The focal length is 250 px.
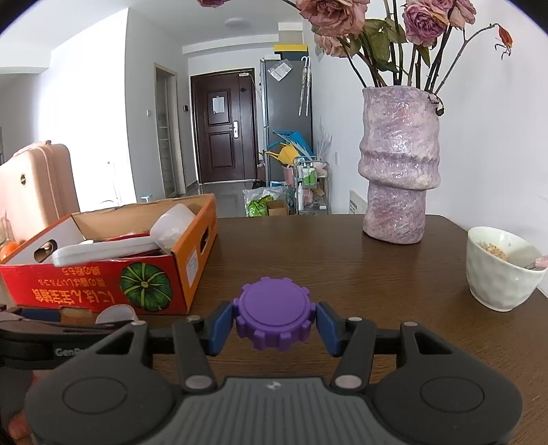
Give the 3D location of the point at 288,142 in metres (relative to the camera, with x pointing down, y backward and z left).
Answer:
(-1.041, -2.385, -0.139)

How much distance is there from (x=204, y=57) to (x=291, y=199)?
354.7cm

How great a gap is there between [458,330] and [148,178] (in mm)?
3307

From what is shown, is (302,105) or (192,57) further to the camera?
(192,57)

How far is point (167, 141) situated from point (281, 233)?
374.4 centimetres

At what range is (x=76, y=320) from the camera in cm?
22.5

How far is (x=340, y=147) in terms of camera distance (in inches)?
59.83

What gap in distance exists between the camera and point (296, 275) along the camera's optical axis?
31.2 cm

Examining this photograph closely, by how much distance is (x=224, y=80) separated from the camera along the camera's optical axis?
12.454 ft

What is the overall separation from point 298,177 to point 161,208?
161.9 centimetres

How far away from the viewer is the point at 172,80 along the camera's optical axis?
3.183 meters

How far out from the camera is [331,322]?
0.107 m

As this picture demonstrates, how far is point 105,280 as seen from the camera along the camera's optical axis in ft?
0.717

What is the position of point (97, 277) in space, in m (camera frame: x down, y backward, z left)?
(0.032, -0.217, 0.184)

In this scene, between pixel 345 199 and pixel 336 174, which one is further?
pixel 336 174

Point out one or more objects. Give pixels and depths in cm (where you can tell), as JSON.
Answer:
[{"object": "white bowl", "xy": [497, 268]}, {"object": "dark door", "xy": [222, 132], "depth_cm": 424.9}, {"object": "dark wooden tabletop", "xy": [325, 253], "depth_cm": 36.0}, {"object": "grey fridge", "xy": [288, 112], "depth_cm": 259.2}]

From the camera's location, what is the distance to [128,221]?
0.423 meters

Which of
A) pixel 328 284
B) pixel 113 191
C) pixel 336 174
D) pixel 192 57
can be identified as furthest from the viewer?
pixel 192 57
